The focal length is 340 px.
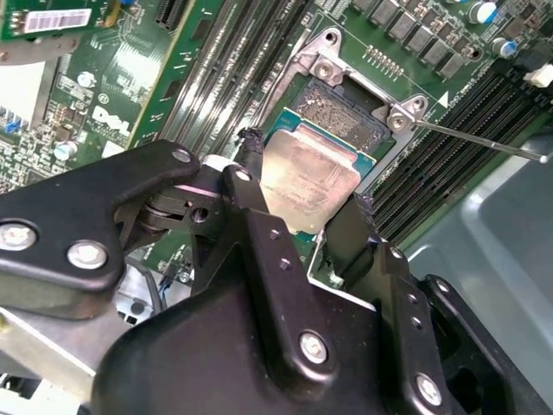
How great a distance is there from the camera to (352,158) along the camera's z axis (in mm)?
144

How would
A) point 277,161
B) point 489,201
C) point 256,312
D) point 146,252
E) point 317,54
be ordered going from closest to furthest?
point 256,312 → point 277,161 → point 317,54 → point 489,201 → point 146,252

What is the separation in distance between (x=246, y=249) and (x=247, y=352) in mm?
26

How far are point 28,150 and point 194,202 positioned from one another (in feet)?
0.511

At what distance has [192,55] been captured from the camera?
0.512 feet

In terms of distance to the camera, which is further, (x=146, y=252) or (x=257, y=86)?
(x=146, y=252)

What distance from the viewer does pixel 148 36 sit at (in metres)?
0.162

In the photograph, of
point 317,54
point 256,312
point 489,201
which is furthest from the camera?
point 489,201

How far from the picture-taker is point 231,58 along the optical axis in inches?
6.41

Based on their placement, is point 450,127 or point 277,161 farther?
point 450,127

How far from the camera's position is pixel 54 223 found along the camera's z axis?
63mm

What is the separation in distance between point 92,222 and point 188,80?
4.71 inches

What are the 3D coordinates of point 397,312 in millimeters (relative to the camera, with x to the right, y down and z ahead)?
(31, 27, 85)

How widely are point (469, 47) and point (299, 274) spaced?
0.148 m

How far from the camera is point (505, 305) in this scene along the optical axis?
0.153 meters

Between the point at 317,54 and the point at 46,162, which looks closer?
the point at 317,54

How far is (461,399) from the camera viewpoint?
0.292 feet

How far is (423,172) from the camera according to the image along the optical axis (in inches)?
7.48

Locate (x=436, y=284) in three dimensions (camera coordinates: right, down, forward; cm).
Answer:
(5.4, 2.6, 11.4)

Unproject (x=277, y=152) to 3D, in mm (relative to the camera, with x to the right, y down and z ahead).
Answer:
(1, -21, 138)

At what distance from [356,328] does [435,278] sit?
0.050m

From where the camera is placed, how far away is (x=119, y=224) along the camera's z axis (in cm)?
8.2
